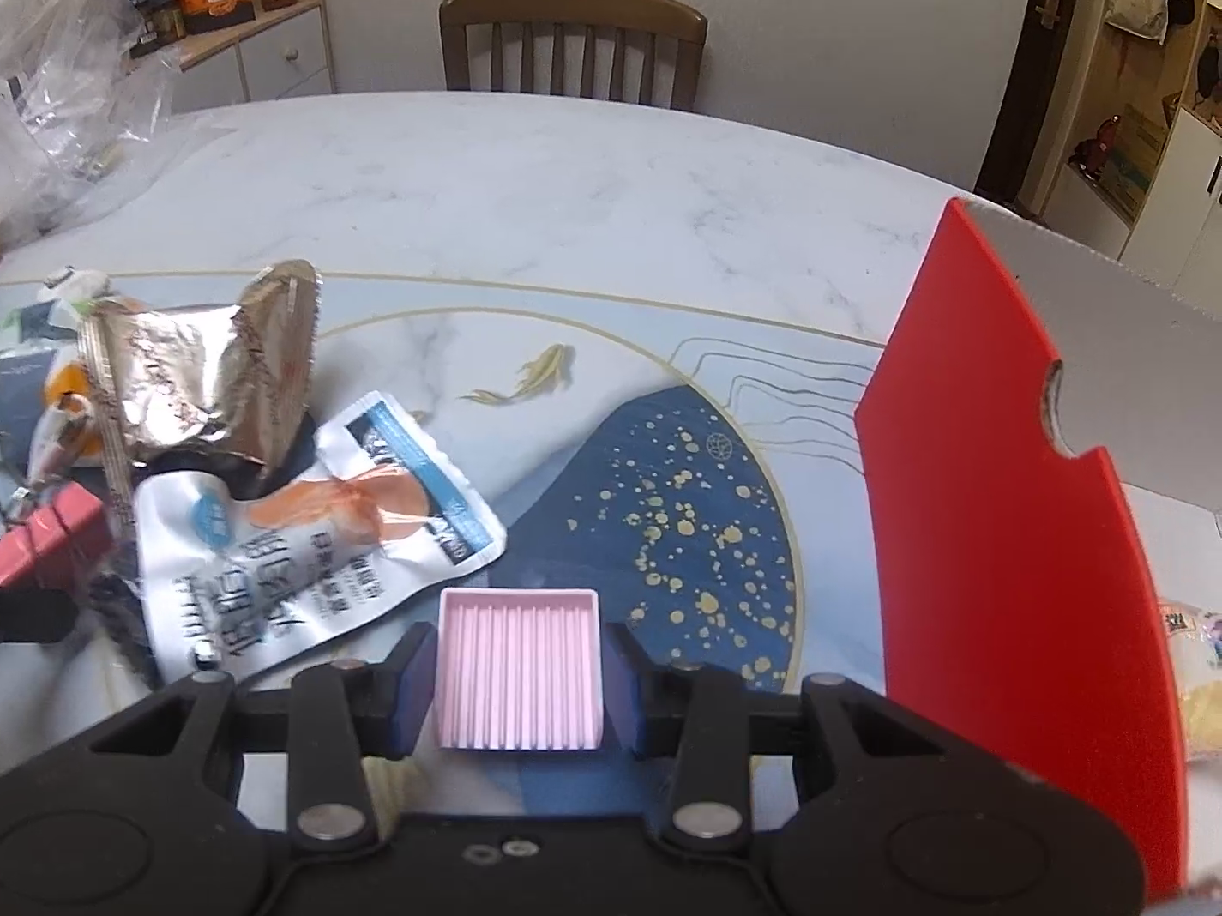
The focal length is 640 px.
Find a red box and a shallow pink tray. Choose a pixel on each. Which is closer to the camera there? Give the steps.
Red box: at (1026, 503), depth ≈ 11.7 cm
Shallow pink tray: at (520, 666), depth ≈ 14.8 cm
Depths: 11.7 < 14.8
Answer: red box
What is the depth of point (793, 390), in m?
0.26
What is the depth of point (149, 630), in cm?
16.2
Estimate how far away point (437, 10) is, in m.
0.91
